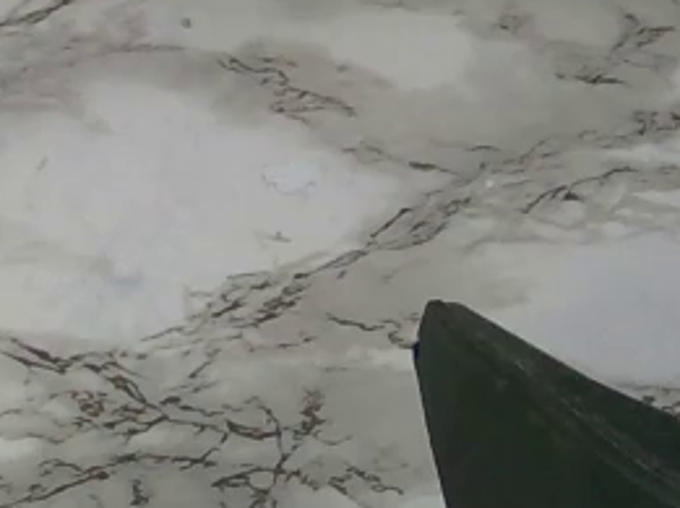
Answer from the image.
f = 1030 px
what depth is pixel x=170, y=352 at
Approximately 9.3 inches.

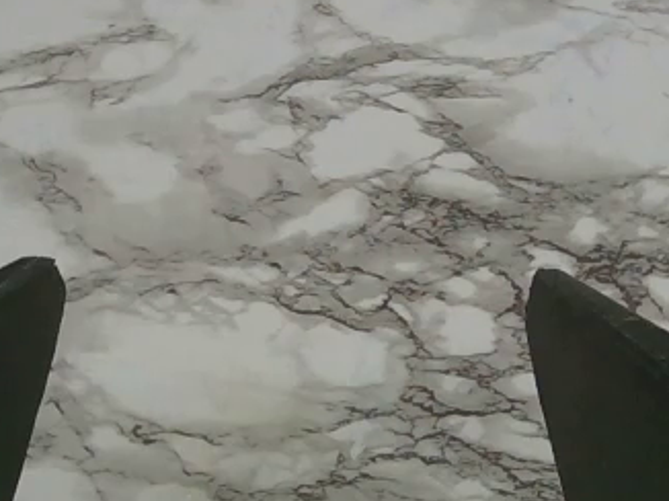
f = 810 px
what depth is pixel x=60, y=397 at
Approximately 11.2 inches.

